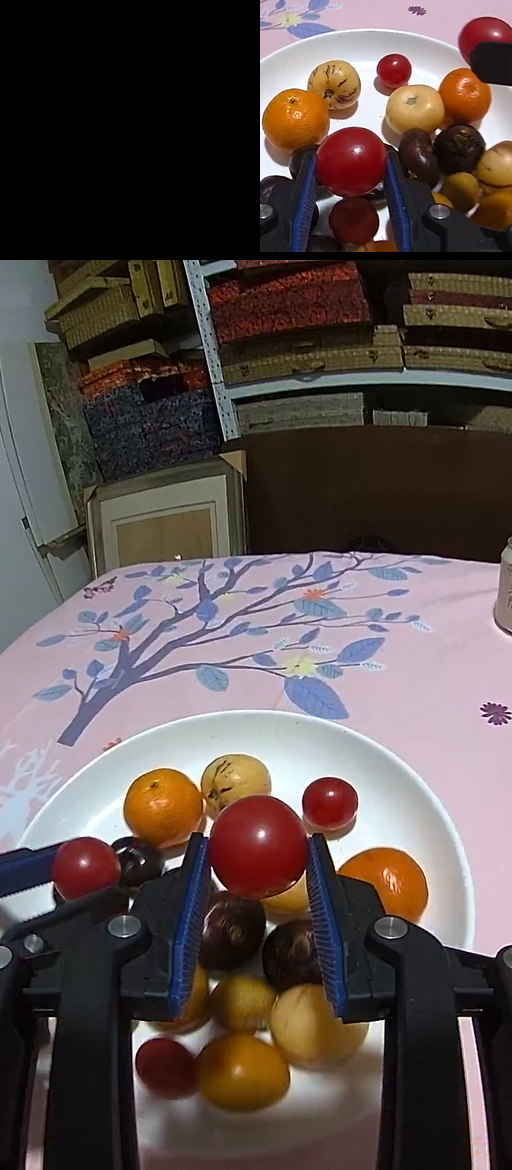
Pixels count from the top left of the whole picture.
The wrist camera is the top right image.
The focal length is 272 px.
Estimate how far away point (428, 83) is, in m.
0.242
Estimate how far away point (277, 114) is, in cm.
17.3
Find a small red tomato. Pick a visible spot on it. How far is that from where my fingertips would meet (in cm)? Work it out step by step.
Where the fingertips would meet: at (348, 164), depth ≈ 13.1 cm
Small red tomato: at (393, 69), depth ≈ 22.4 cm
Forward = object depth − fingertip depth = 22.4 − 13.1 = 9.3 cm
Right of the fingertips ≈ 3.7 cm
Down from the fingertips ≈ -5.5 cm
Straight-line distance = √(forward² + right² + down²) = √(9.3² + 3.7² + (-5.5)²) = 11.4 cm
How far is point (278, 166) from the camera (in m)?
0.188
